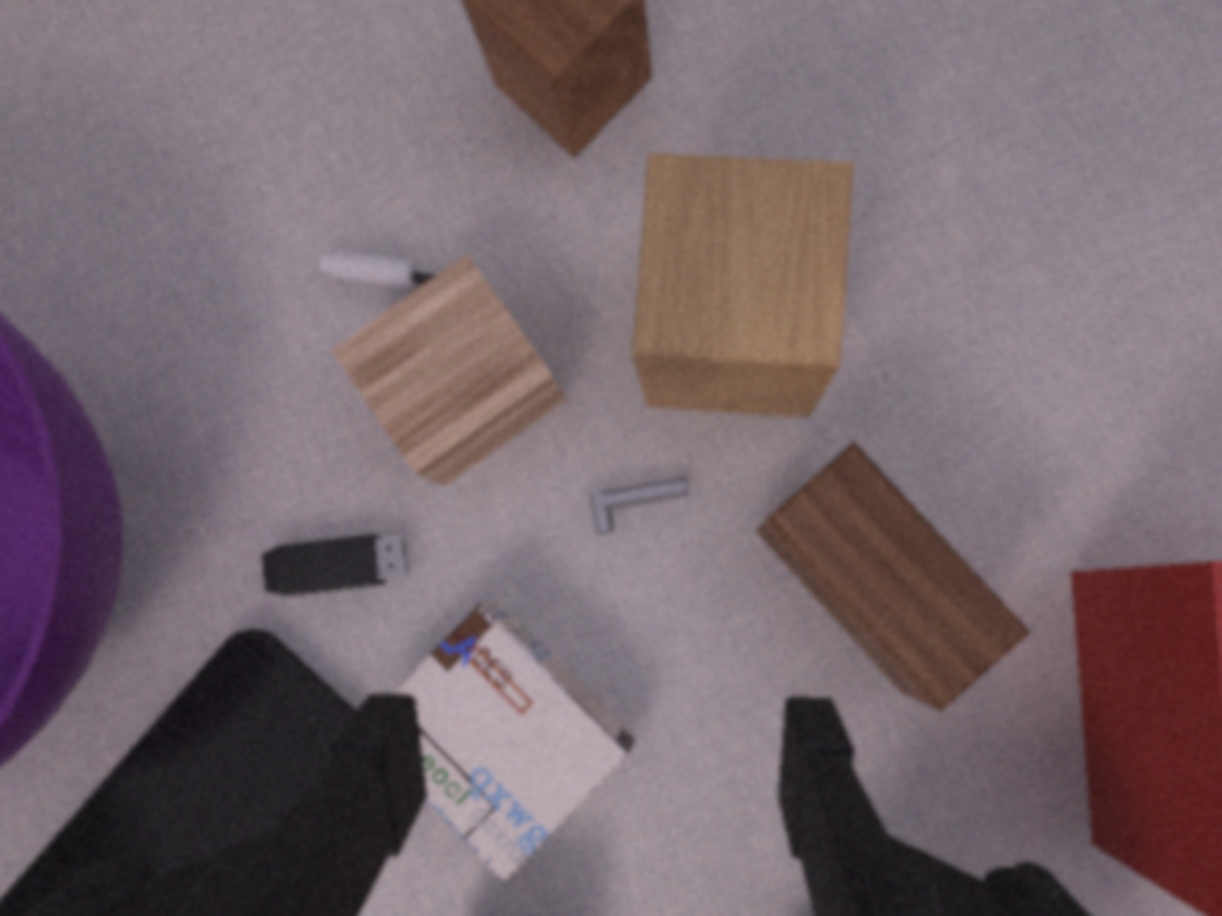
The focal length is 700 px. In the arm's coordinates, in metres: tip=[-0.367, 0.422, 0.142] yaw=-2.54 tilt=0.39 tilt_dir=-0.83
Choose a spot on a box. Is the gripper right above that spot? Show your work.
Box: pixel (507, 736)
Where the gripper would land: (650, 674)
Gap right in the image ~ -0.043 m
Gap up in the image ~ -0.017 m
Image right, in the arm's axes = (cos(yaw), sin(yaw)) = (cos(-2.54), sin(-2.54)) = (-0.824, -0.566)
Image up, in the arm's axes = (-sin(yaw), cos(yaw)) = (0.566, -0.824)
Move = gap right * image right + gap up * image up = -0.043 * (-0.824, -0.566) + (-0.017) * (0.566, -0.824) = (0.026, 0.038) m
Target = tip + move = (-0.367, 0.422) + (0.026, 0.038) = (-0.341, 0.460) m
Distance to move = sqrt(0.026**2 + 0.038**2) = 0.046 m
Lined up (within 0.02 m)? 0.046 >= 0.02, so no
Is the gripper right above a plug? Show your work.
Plug: pixel (334, 564)
Where the gripper would land: (650, 674)
Gap right in the image ~ -0.107 m
Gap up in the image ~ 0.037 m
Image right, in the arm's axes = (cos(yaw), sin(yaw)) = (cos(-2.54), sin(-2.54)) = (-0.824, -0.566)
Image up, in the arm's axes = (-sin(yaw), cos(yaw)) = (0.566, -0.824)
Move = gap right * image right + gap up * image up = -0.107 * (-0.824, -0.566) + 0.037 * (0.566, -0.824) = (0.109, 0.030) m
Target = tip + move = (-0.367, 0.422) + (0.109, 0.030) = (-0.258, 0.452) m
Distance to move = sqrt(0.109**2 + 0.030**2) = 0.113 m
Lined up (within 0.02 m)? 0.113 >= 0.02, so no
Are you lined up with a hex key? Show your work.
Hex key: pixel (632, 499)
Where the gripper would land: (650, 674)
Gap right in the image ~ -0.006 m
Gap up in the image ~ 0.060 m
Image right, in the arm's axes = (cos(yaw), sin(yaw)) = (cos(-2.54), sin(-2.54)) = (-0.824, -0.566)
Image up, in the arm's axes = (-sin(yaw), cos(yaw)) = (0.566, -0.824)
Move = gap right * image right + gap up * image up = -0.006 * (-0.824, -0.566) + 0.060 * (0.566, -0.824) = (0.039, -0.046) m
Target = tip + move = (-0.367, 0.422) + (0.039, -0.046) = (-0.328, 0.376) m
Distance to move = sqrt(0.039**2 + (-0.046)**2) = 0.060 m
Lined up (within 0.02 m)? 0.060 >= 0.02, so no
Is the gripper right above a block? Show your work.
Block: pixel (892, 581)
Where the gripper would land: (650, 674)
Gap right in the image ~ 0.071 m
Gap up in the image ~ 0.031 m
Image right, in the arm's axes = (cos(yaw), sin(yaw)) = (cos(-2.54), sin(-2.54)) = (-0.824, -0.566)
Image up, in the arm's axes = (-sin(yaw), cos(yaw)) = (0.566, -0.824)
Move = gap right * image right + gap up * image up = 0.071 * (-0.824, -0.566) + 0.031 * (0.566, -0.824) = (-0.041, -0.066) m
Target = tip + move = (-0.367, 0.422) + (-0.041, -0.066) = (-0.408, 0.356) m
Distance to move = sqrt((-0.041)**2 + (-0.066)**2) = 0.078 m
Lined up (within 0.02 m)? 0.078 >= 0.02, so no
